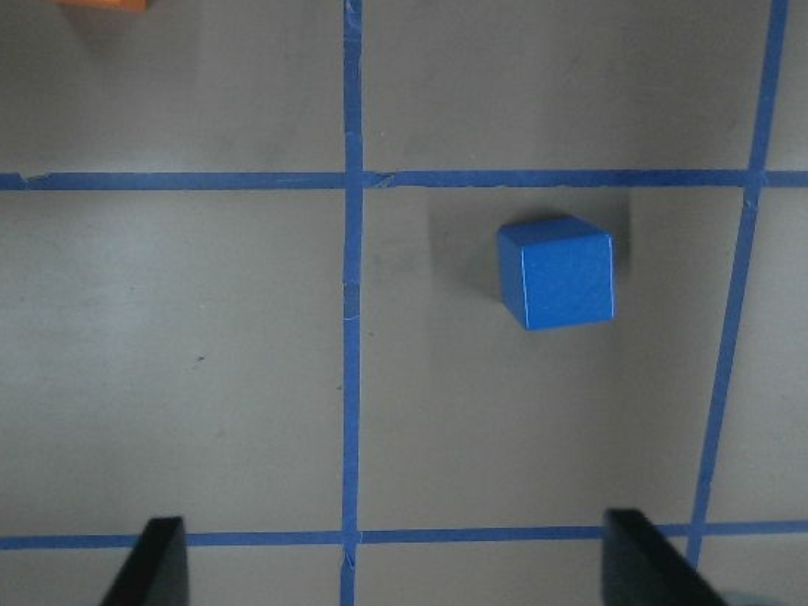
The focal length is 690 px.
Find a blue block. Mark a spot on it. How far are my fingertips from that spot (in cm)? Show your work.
Where the fingertips would meet: at (389, 528), depth: about 16.0 cm
Blue block: at (558, 263), depth: about 36.2 cm
Ahead = object depth - fingertip depth = 36.2 - 16.0 = 20.2 cm
Right of the fingertips: about 10.4 cm
Down from the fingertips: about -6.7 cm
Straight-line distance = sqrt(ahead^2 + right^2 + down^2) = sqrt(20.2^2 + 10.4^2 + (-6.7)^2) = 23.7 cm
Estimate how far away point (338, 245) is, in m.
0.409
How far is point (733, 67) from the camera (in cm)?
38.9
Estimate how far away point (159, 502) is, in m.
0.450
